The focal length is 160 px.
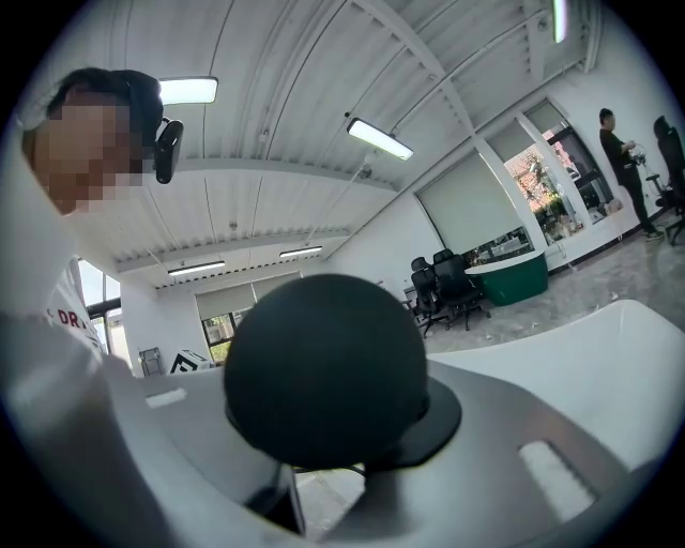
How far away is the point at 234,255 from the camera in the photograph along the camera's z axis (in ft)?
10.732

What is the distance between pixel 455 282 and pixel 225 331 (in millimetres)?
5194

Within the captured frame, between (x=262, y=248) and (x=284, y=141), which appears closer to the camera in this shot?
(x=284, y=141)

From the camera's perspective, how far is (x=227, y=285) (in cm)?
375.7

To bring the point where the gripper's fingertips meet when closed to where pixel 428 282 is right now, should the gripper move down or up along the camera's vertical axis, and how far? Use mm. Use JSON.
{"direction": "down", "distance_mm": 130}

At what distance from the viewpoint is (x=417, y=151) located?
2.281m

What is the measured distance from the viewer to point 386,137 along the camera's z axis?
1.528 m

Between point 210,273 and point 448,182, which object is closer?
point 448,182

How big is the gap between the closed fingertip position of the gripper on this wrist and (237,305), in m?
4.780

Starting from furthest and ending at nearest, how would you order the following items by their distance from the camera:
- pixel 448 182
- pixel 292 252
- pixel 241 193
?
1. pixel 292 252
2. pixel 448 182
3. pixel 241 193

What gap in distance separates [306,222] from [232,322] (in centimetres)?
324.3

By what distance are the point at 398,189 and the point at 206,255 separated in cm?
405.9

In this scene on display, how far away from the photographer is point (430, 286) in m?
2.243

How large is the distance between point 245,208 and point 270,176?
869mm

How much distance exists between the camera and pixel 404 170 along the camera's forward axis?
8.967 feet

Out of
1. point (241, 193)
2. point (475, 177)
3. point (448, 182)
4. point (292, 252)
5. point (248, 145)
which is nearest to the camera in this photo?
point (248, 145)

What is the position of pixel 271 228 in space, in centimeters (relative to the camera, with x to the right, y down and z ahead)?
(-152.3, -83.4, 303.7)

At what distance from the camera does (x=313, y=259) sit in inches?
202.24

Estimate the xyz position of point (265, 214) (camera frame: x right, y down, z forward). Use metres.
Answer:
(-1.404, -0.961, 2.559)

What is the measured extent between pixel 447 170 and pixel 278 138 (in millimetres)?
3020

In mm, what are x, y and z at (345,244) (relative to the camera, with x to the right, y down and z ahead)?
(-41, -755, 4790)

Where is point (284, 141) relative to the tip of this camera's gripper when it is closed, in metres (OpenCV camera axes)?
(-0.688, -1.478, 1.345)

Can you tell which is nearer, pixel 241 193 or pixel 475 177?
pixel 241 193

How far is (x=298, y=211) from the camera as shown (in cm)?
286.3

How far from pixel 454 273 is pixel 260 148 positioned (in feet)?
10.058

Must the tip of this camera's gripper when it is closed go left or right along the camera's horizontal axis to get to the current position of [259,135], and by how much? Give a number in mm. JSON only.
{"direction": "left", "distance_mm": 886}

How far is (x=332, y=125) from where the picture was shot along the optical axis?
4.815ft
